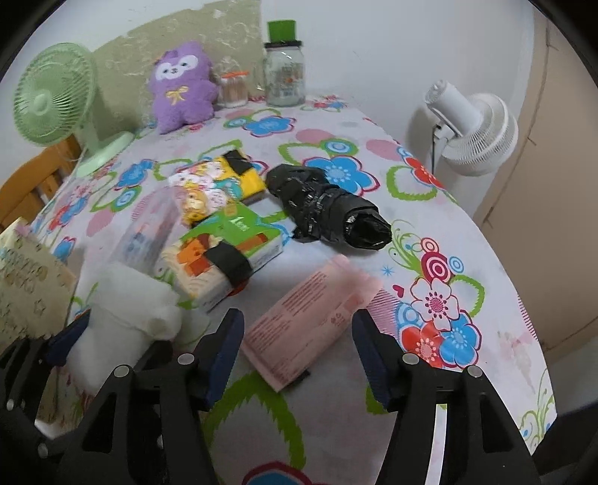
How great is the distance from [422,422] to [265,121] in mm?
404

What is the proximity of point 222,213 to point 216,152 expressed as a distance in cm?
16.4

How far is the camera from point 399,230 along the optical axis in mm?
177

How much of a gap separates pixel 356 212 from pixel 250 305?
0.09 m

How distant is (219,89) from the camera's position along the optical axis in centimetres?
36.5

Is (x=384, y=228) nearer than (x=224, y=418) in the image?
No

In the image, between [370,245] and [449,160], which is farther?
[449,160]

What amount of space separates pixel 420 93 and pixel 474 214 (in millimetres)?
803

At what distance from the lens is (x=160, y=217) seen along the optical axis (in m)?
0.18

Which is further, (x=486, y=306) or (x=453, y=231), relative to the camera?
(x=453, y=231)

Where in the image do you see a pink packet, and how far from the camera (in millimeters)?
(310,325), 129 millimeters

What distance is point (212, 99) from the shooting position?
35.6 cm

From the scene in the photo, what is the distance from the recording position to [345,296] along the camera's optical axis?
0.14 m

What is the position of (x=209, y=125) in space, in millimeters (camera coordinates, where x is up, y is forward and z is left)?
(232, 343, 157)

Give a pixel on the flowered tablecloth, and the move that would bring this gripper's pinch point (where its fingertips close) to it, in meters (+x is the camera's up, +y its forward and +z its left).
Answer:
(449, 261), offset (0.032, 0.028, -0.121)

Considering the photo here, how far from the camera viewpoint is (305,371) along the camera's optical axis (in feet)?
0.38

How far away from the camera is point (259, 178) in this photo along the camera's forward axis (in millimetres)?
190

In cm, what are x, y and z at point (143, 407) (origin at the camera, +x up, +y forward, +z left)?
(-5.5, 5.6, 5.6)

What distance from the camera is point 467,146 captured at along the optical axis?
0.43 m
